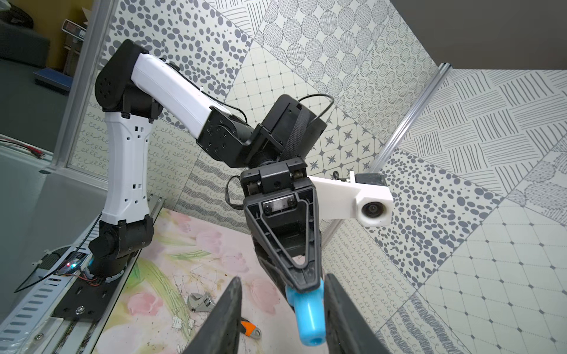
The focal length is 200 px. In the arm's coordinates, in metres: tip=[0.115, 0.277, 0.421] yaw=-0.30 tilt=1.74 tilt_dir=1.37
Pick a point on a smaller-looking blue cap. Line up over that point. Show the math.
Smaller-looking blue cap: pixel (306, 303)
Spot straight below the gripper: below the picture
Error right in the picture ≈ 0.027 m
Error up in the picture ≈ 0.017 m
Picture right, in the arm's axes = (cos(yaw), sin(yaw)) = (cos(-0.30), sin(-0.30)) = (0.955, -0.296)
Picture up, in the arm's axes = (-sin(yaw), cos(yaw)) = (0.296, 0.955)
Move = error right · picture right + error up · picture up = 0.027 · (0.955, -0.296) + 0.017 · (0.296, 0.955) = (0.031, 0.008) m
New position = tip + move = (0.115, 0.277) + (0.031, 0.008) = (0.146, 0.285) m
Distance to move = √(0.031² + 0.008²) = 0.032 m
Already lined up (within 0.02 m)? 0.032 ≥ 0.02, so no
